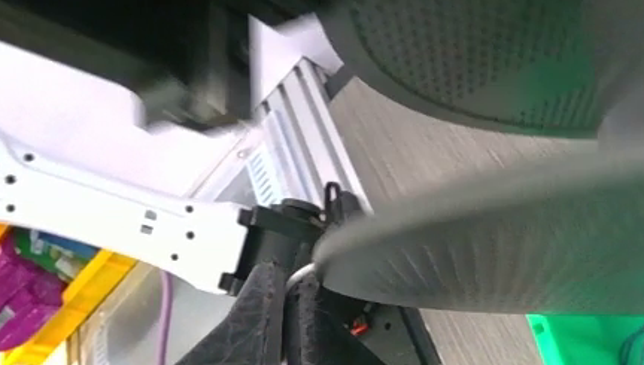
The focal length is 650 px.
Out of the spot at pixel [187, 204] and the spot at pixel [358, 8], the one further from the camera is the spot at pixel [187, 204].
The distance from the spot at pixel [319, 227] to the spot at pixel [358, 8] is 38.7 cm.
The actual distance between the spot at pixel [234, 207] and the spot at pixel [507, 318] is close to 20.8 cm.
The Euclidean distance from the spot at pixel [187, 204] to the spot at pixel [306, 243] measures 9.0 cm.
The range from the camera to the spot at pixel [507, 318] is 45.8 cm.
